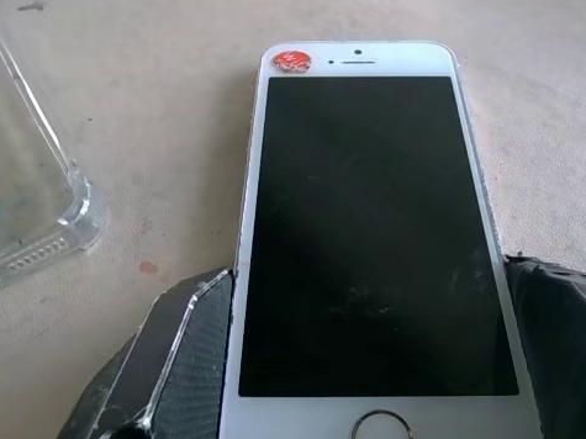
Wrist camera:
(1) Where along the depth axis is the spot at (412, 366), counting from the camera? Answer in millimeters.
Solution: 85 mm.
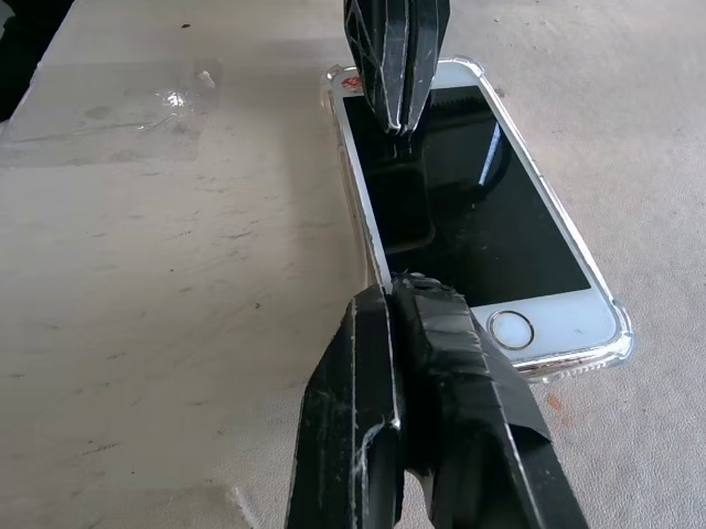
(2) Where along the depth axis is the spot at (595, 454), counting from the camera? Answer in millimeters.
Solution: 96 mm.
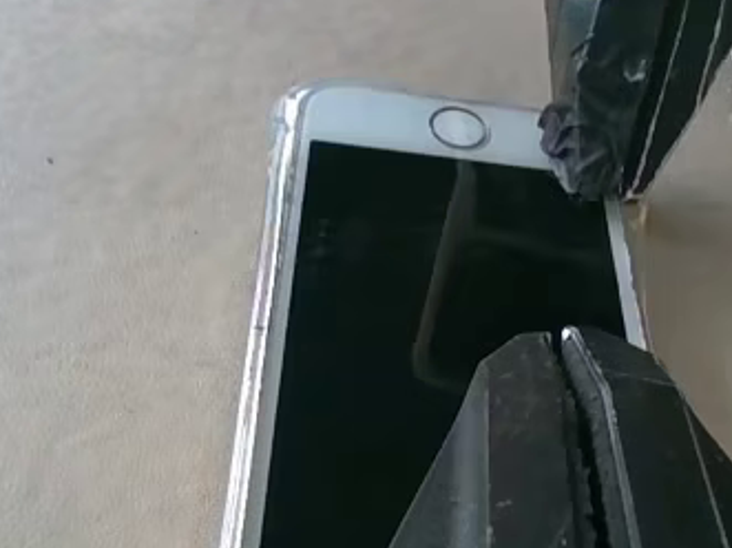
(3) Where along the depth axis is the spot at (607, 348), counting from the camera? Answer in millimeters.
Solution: 80 mm.
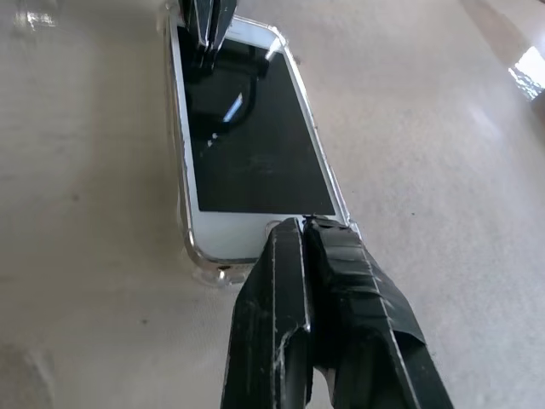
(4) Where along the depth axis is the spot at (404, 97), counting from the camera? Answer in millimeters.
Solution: 177 mm.
